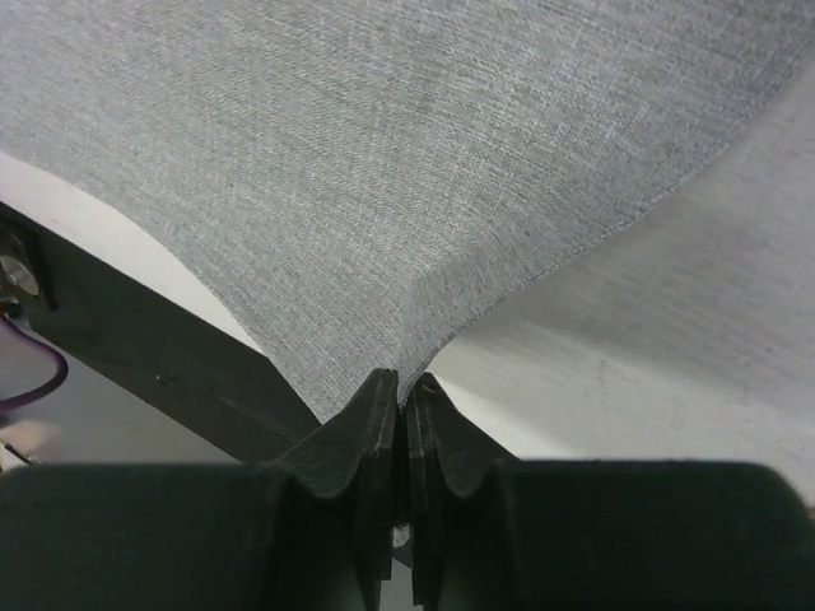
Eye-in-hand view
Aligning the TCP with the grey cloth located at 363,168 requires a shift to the left.
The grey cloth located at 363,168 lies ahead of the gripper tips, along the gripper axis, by 5.2 cm.
